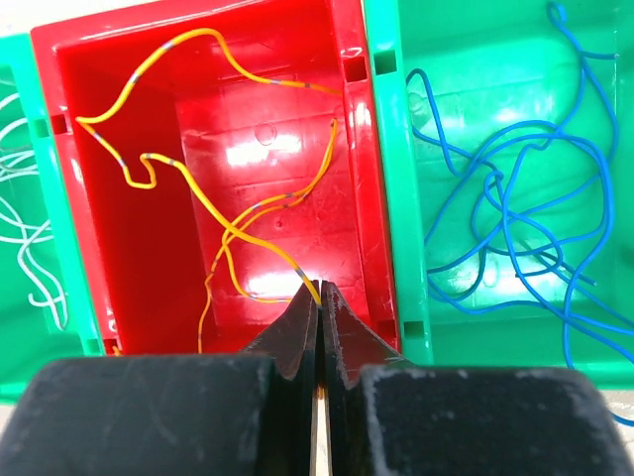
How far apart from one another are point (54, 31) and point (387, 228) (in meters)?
0.14

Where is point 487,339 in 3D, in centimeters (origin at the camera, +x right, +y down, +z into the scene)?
(8.0, 4.7, 19.0)

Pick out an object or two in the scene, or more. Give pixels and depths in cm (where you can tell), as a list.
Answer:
- orange-yellow cable [198,191]
- red bin [110,249]: 15.6 cm

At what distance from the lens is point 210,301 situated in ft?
0.75

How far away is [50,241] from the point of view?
242 mm

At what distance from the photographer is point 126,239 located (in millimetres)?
164

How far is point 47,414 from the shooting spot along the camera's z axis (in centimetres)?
3.1

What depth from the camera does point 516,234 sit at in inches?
7.74

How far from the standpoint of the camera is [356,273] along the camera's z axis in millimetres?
213

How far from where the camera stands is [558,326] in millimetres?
189

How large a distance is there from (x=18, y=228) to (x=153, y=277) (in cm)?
12.9

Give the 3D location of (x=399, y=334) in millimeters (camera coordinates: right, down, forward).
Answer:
(26, 32, 137)

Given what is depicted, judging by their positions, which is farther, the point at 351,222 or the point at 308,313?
the point at 351,222

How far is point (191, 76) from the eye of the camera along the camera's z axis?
0.598 ft

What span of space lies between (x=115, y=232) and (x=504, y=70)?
19.0 centimetres

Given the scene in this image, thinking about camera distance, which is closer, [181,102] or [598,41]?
[598,41]

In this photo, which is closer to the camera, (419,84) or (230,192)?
(419,84)

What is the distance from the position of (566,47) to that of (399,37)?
10.9 centimetres
